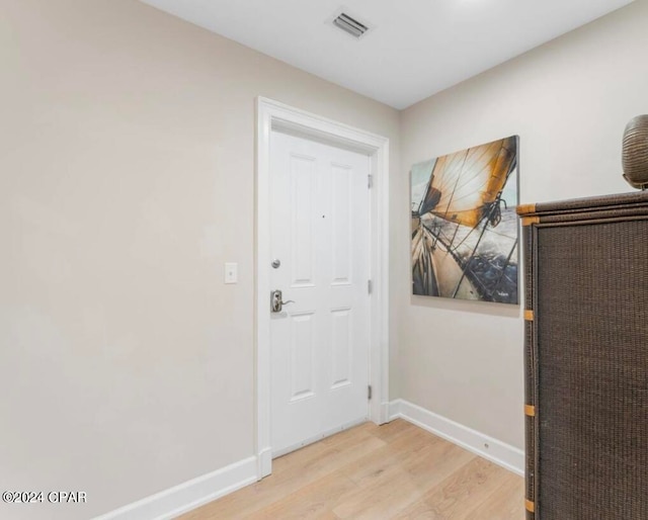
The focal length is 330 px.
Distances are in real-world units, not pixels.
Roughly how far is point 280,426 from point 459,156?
7.13ft

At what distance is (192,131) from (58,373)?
1290 millimetres

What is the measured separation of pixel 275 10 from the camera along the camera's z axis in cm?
165

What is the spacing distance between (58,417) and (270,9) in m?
2.11

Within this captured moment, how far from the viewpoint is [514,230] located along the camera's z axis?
197 centimetres

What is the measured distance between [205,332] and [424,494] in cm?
148

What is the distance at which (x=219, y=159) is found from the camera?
1.83 meters

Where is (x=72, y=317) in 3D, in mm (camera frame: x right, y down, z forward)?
(-1093, 249, 1437)

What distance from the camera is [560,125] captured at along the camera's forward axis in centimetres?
181

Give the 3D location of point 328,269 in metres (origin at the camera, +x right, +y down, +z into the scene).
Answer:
(0.03, 0.07, 2.41)

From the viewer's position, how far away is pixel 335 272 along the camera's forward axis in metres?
2.45

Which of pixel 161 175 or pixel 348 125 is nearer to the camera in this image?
pixel 161 175

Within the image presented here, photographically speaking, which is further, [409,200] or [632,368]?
[409,200]

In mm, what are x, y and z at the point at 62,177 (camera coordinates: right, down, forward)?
(-1120, -353, 1415)

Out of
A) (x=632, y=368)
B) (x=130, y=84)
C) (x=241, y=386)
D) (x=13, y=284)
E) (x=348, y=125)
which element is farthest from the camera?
(x=348, y=125)

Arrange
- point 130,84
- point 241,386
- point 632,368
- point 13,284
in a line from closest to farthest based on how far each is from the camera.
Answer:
point 632,368
point 13,284
point 130,84
point 241,386

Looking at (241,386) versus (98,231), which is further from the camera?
(241,386)

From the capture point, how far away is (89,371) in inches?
57.9

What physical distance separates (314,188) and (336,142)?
0.40 meters

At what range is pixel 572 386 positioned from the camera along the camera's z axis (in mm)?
894

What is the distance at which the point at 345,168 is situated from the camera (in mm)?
2500

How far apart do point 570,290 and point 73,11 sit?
2.18 meters

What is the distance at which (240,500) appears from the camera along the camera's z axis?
1.77m
